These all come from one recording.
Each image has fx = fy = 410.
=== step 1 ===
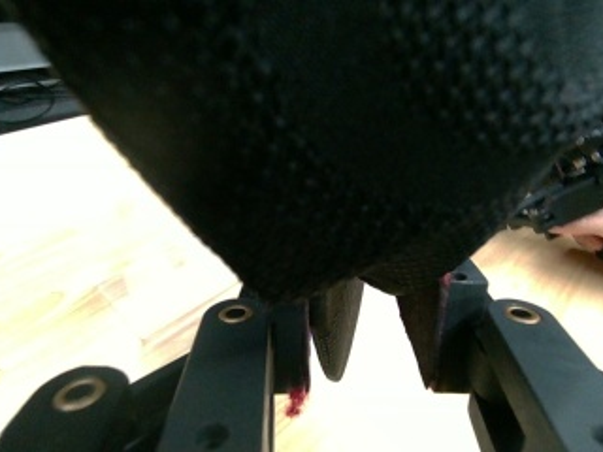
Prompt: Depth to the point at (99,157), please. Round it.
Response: 57 centimeters

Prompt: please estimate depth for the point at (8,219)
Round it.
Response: 38 centimeters

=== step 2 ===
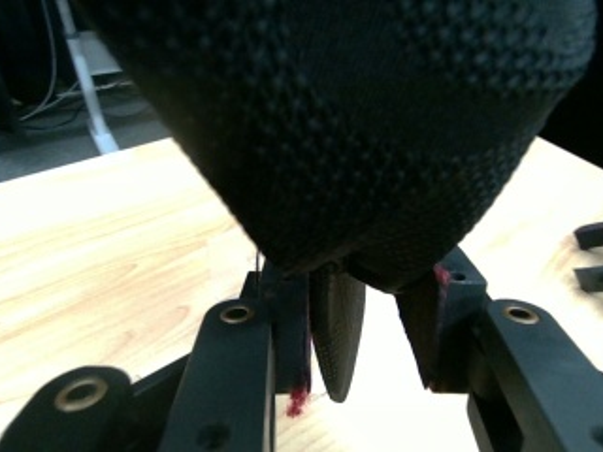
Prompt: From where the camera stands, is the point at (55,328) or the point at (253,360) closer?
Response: the point at (253,360)

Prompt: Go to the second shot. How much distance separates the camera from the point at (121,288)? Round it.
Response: 41 centimeters

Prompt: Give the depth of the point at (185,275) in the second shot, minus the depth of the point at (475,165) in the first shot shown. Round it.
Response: 43 centimeters

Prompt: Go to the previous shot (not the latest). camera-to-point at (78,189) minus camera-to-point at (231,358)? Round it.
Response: 42 centimeters

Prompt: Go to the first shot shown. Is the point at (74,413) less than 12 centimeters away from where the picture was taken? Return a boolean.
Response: true

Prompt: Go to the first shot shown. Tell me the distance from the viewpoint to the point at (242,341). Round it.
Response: 7 centimeters

